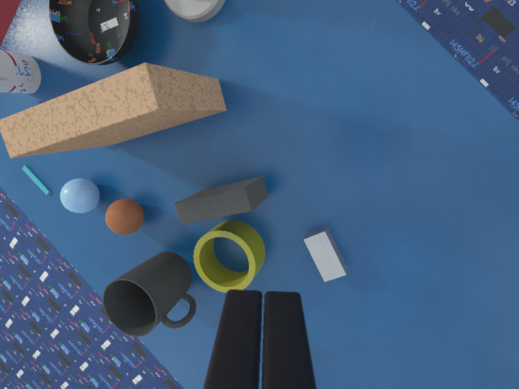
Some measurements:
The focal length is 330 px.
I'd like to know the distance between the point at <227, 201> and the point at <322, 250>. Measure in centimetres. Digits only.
14.5
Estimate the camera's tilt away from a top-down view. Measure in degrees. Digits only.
22
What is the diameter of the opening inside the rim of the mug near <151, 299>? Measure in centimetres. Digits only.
8.5
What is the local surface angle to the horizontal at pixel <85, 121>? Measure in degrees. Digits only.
0
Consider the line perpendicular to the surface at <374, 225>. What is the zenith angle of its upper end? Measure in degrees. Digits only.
0
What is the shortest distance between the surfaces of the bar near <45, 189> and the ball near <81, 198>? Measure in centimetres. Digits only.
7.0
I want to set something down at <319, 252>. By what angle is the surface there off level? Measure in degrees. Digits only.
0
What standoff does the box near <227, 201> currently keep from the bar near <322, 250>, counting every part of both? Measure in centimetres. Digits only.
7.5
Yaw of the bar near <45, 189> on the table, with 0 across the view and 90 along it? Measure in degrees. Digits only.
43
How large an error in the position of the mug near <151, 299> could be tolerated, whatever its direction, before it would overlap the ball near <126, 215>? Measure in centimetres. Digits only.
4.8
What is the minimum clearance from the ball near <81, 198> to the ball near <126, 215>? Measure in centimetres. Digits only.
3.2
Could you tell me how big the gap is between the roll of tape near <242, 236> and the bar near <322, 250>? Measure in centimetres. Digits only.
6.7
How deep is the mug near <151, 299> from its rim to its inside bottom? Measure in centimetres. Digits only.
9.9
